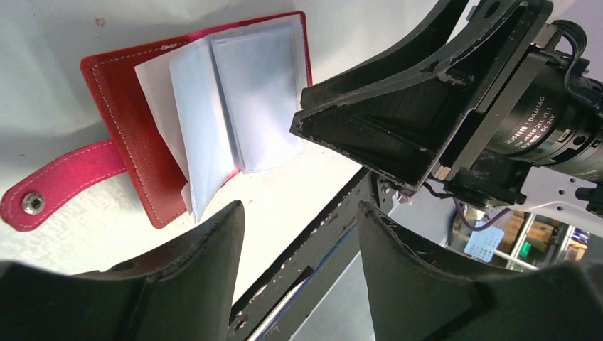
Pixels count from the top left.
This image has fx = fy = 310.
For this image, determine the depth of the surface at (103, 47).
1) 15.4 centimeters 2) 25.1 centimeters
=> 1) 15.4 centimeters
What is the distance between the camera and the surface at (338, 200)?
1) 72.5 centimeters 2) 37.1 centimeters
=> 2) 37.1 centimeters
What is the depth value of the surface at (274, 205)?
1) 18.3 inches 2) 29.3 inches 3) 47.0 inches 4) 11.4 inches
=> 4) 11.4 inches
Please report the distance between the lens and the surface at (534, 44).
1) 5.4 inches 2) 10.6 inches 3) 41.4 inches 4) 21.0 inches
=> 1) 5.4 inches
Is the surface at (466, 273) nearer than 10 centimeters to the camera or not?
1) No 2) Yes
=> 2) Yes
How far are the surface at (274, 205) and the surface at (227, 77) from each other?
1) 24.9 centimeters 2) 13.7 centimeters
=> 2) 13.7 centimeters
